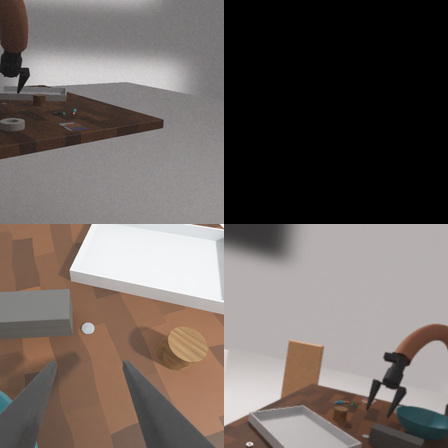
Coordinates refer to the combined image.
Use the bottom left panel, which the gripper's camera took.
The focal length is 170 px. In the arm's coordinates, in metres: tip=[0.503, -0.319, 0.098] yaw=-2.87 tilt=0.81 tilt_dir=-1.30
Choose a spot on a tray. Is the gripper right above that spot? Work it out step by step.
Tray: pixel (164, 262)
Spot straight below the gripper: (89, 376)
Offset right in the picture ≈ 0.141 m
Offset up in the picture ≈ 0.204 m
Picture right, in the arm's axes = (cos(yaw), sin(yaw)) = (cos(-2.87), sin(-2.87)) = (-0.963, -0.268)
Picture up, in the arm's axes = (-sin(yaw), cos(yaw)) = (0.268, -0.963)
Move = offset right × picture right + offset up × picture up = 0.141 × (-0.963, -0.268) + 0.204 × (0.268, -0.963) = (-0.081, -0.234) m
Goal = tip + move = (0.503, -0.319) + (-0.081, -0.234) = (0.422, -0.553) m
Distance to move = √((-0.081)² + (-0.234)²) = 0.248 m
Lined up (within 0.02 m)? 0.248 ≥ 0.02, so no
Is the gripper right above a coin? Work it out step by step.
Coin: pixel (88, 328)
Spot straight below the gripper: (89, 376)
Offset right in the picture ≈ -0.002 m
Offset up in the picture ≈ 0.069 m
Picture right, in the arm's axes = (cos(yaw), sin(yaw)) = (cos(-2.87), sin(-2.87)) = (-0.963, -0.268)
Picture up, in the arm's axes = (-sin(yaw), cos(yaw)) = (0.268, -0.963)
Move = offset right × picture right + offset up × picture up = -0.002 × (-0.963, -0.268) + 0.069 × (0.268, -0.963) = (0.020, -0.066) m
Goal = tip + move = (0.503, -0.319) + (0.020, -0.066) = (0.523, -0.385) m
Distance to move = √(0.020² + (-0.066)²) = 0.069 m
Lined up (within 0.02 m)? 0.069 ≥ 0.02, so no
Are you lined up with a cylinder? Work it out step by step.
Cylinder: pixel (182, 348)
Spot straight below the gripper: (89, 376)
Offset right in the picture ≈ 0.107 m
Offset up in the picture ≈ 0.022 m
Picture right, in the arm's axes = (cos(yaw), sin(yaw)) = (cos(-2.87), sin(-2.87)) = (-0.963, -0.268)
Picture up, in the arm's axes = (-sin(yaw), cos(yaw)) = (0.268, -0.963)
Move = offset right × picture right + offset up × picture up = 0.107 × (-0.963, -0.268) + 0.022 × (0.268, -0.963) = (-0.097, -0.050) m
Goal = tip + move = (0.503, -0.319) + (-0.097, -0.050) = (0.406, -0.369) m
Distance to move = √((-0.097)² + (-0.050)²) = 0.109 m
Lined up (within 0.02 m)? 0.109 ≥ 0.02, so no
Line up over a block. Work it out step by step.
Block: pixel (16, 314)
Spot straight below the gripper: (89, 376)
Offset right in the picture ≈ -0.088 m
Offset up in the picture ≈ 0.066 m
Picture right, in the arm's axes = (cos(yaw), sin(yaw)) = (cos(-2.87), sin(-2.87)) = (-0.963, -0.268)
Picture up, in the arm's axes = (-sin(yaw), cos(yaw)) = (0.268, -0.963)
Move = offset right × picture right + offset up × picture up = -0.088 × (-0.963, -0.268) + 0.066 × (0.268, -0.963) = (0.102, -0.040) m
Goal = tip + move = (0.503, -0.319) + (0.102, -0.040) = (0.605, -0.359) m
Distance to move = √(0.102² + (-0.040)²) = 0.110 m
Lined up before the move (within 0.02 m)? 0.110 ≥ 0.02, so no
